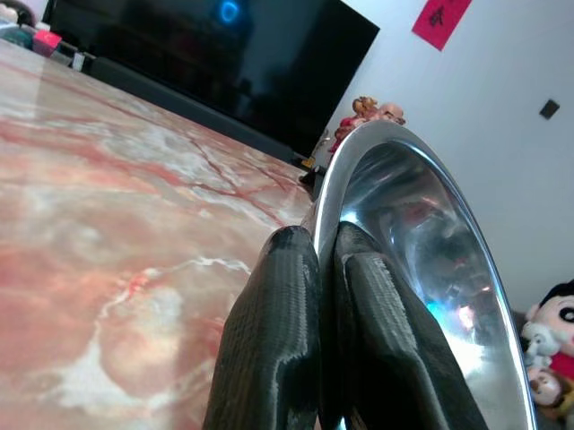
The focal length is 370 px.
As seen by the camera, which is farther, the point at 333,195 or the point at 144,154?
the point at 144,154

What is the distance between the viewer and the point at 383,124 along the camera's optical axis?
145mm

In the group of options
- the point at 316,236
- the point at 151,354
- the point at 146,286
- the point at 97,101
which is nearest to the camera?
the point at 316,236

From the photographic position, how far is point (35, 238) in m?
0.263

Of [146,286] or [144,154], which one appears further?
[144,154]

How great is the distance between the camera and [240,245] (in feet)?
1.324

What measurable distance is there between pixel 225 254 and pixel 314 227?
0.948 ft

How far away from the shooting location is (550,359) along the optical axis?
1.079 m

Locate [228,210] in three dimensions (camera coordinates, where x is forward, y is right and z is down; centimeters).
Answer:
(46.8, -8.0, -0.7)

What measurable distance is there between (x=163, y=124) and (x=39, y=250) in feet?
1.492

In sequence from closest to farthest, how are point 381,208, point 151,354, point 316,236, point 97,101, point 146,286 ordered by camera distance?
1. point 316,236
2. point 381,208
3. point 151,354
4. point 146,286
5. point 97,101

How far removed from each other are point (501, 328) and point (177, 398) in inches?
7.14

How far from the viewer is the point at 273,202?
1.903 ft

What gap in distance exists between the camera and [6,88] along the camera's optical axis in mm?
476

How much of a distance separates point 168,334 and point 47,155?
25.5cm

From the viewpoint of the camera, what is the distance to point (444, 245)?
0.196 m

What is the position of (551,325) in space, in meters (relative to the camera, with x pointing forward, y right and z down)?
(1.119, 0.797, 0.336)

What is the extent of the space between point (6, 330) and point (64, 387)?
4.7cm

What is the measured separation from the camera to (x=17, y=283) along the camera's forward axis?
22.3 cm

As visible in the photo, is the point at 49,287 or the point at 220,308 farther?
the point at 220,308

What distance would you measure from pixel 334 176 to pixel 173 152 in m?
0.499

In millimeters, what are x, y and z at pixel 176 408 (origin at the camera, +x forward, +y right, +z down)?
(202, -64, 106)

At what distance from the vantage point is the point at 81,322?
22.0 cm
